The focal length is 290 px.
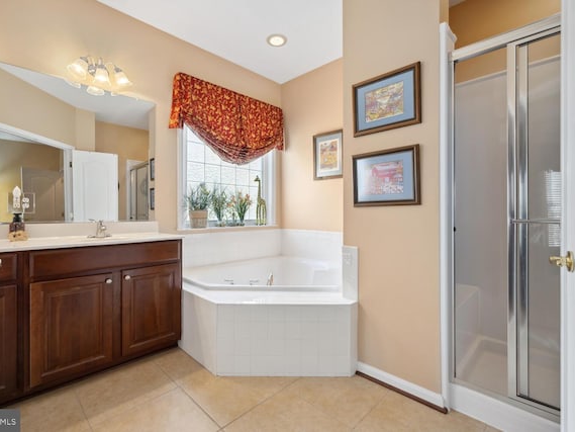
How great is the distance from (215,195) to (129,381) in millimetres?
1823

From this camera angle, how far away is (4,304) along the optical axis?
1.46m

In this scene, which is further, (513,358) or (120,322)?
(120,322)

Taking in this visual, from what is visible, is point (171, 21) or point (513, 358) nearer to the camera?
point (513, 358)

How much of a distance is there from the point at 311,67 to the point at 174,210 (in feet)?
6.94

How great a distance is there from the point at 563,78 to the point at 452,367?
1.47m

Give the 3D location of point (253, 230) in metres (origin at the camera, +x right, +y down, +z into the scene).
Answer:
(-0.40, 0.16, 3.29)

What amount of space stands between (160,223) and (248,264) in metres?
0.97

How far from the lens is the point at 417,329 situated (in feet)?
5.72

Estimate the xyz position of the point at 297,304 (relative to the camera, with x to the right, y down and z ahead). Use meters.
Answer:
(0.06, 0.57, 1.91)

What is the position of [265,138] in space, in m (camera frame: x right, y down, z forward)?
(-0.26, -0.90, 3.35)

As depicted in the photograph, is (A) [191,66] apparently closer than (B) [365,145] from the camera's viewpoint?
No

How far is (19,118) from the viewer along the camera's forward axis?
1.90 m

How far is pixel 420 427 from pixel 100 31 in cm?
340

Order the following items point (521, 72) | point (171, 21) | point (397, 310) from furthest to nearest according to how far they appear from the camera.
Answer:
point (171, 21) → point (397, 310) → point (521, 72)

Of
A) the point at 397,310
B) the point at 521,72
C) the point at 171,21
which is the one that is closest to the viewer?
the point at 521,72

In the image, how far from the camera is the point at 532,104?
4.86ft

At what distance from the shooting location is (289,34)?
2.62 meters

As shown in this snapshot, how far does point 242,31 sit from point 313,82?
0.99 meters

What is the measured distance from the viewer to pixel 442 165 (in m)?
1.65

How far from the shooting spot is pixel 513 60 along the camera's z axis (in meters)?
1.51

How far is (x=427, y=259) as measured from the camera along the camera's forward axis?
1.70 metres

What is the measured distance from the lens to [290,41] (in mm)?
2733
